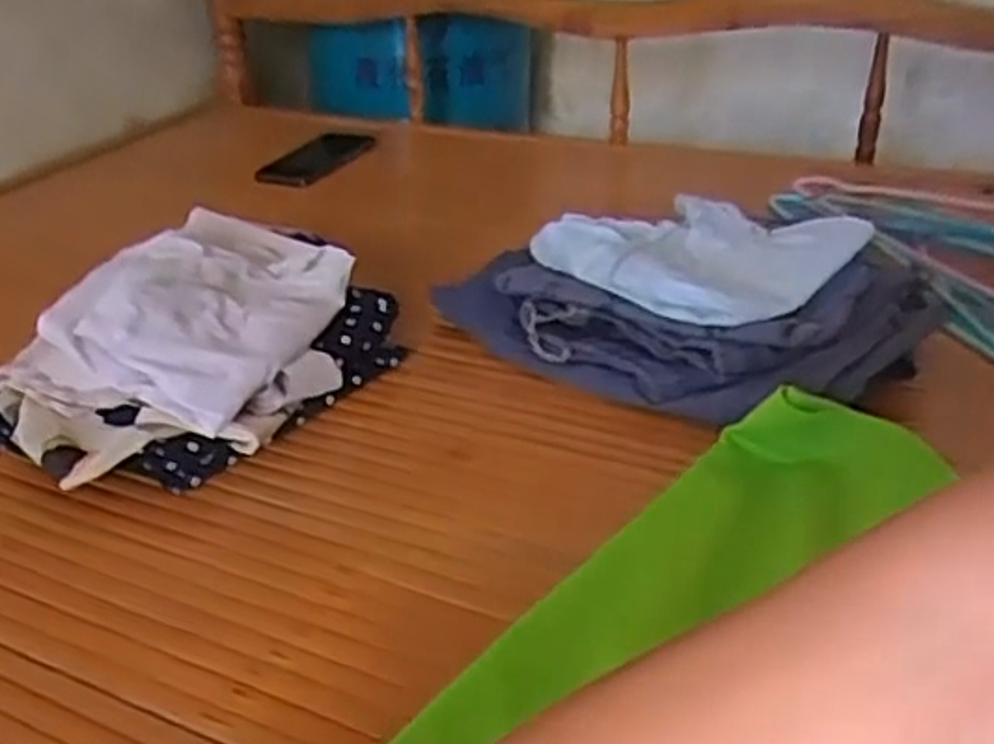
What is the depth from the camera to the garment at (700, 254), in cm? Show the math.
Edge pixels: (531, 236), (831, 278)
Physical size across the line of sight ≈ 22.0 cm
Apparent size = sqrt((831 - 531)^2 + (278 - 236)^2) = 303 px
Focal length ≈ 1100 px
Distance = focal length * physical size / apparent size = 1100 * 22.0 / 303 = 79.9 cm
